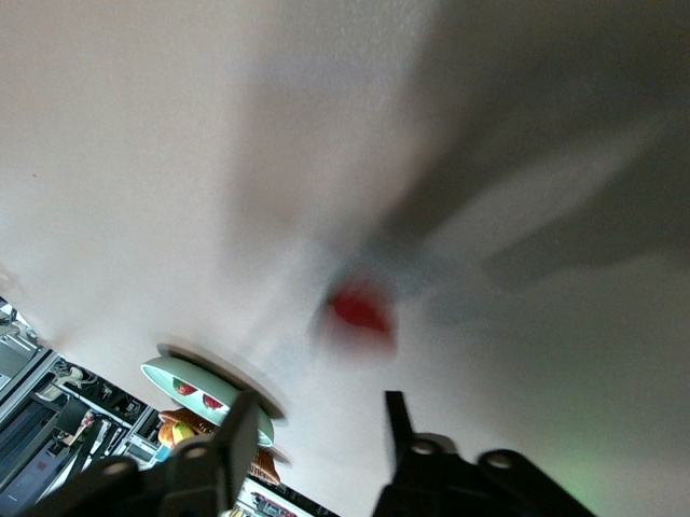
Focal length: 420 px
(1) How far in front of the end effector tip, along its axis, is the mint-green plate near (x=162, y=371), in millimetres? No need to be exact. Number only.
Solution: 309
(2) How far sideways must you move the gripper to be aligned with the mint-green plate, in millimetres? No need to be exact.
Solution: 202 to the left
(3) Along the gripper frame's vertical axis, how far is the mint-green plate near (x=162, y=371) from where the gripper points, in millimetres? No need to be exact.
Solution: 105 down
